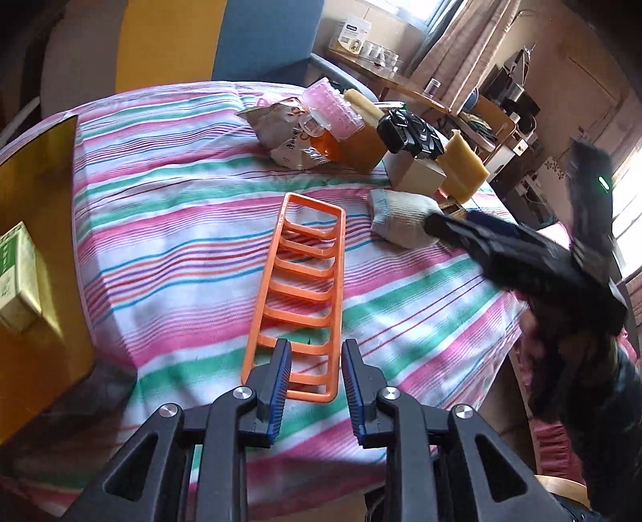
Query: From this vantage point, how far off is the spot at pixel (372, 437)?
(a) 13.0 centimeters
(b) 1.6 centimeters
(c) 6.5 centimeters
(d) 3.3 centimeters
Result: (c) 6.5 centimeters
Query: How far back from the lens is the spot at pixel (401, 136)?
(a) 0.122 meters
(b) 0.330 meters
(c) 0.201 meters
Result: (c) 0.201 meters
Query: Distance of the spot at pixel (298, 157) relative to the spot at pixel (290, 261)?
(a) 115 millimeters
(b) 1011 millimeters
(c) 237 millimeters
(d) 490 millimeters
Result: (a) 115 millimeters
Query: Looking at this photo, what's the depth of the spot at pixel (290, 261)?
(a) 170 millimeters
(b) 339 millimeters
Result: (a) 170 millimeters
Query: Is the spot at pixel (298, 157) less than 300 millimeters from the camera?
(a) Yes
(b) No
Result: (a) Yes
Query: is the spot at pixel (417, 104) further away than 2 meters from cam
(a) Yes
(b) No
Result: (b) No
